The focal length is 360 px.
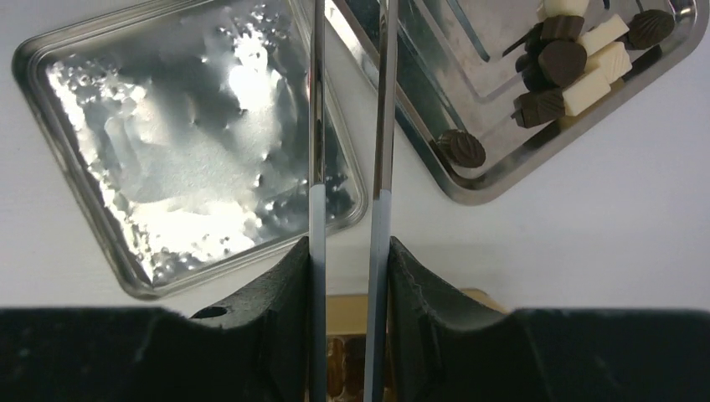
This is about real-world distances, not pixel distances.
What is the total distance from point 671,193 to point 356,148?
0.282 meters

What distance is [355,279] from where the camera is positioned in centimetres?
28.5

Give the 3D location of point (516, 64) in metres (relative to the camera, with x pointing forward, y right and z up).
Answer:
(0.277, 0.126, 0.106)

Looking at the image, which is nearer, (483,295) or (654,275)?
(483,295)

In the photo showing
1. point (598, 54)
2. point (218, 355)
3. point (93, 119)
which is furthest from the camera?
point (598, 54)

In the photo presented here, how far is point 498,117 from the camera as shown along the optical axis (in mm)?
281

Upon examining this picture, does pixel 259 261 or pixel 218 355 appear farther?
pixel 259 261

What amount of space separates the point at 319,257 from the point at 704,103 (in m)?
0.375

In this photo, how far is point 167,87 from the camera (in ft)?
0.799

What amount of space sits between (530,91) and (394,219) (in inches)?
5.72

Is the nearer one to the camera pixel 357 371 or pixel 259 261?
pixel 357 371

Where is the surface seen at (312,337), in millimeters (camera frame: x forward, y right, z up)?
(121, -14, -45)

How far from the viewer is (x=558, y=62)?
10.33 inches

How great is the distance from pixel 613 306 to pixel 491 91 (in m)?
0.223

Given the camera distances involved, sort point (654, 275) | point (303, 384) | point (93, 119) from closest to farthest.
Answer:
point (303, 384) → point (93, 119) → point (654, 275)

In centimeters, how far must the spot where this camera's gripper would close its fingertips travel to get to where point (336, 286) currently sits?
14.3

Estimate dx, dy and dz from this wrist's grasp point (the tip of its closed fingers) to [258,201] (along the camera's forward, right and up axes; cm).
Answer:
(11.3, -6.7, 1.7)

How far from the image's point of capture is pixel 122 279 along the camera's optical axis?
0.259 m

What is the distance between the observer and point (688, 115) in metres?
0.305

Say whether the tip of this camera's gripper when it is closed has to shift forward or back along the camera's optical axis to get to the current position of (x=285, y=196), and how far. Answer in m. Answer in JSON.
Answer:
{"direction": "forward", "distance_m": 0.115}

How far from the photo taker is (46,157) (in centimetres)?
24.3

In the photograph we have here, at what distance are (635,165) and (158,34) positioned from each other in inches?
15.10

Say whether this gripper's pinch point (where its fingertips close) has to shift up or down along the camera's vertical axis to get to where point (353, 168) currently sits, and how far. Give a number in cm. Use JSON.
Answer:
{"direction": "up", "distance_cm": 4.2}

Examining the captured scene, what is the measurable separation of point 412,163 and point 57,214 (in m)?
0.255

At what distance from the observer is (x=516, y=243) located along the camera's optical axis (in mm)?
300

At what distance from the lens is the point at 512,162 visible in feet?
0.926

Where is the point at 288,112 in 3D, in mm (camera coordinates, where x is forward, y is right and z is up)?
(257, -46, 64)
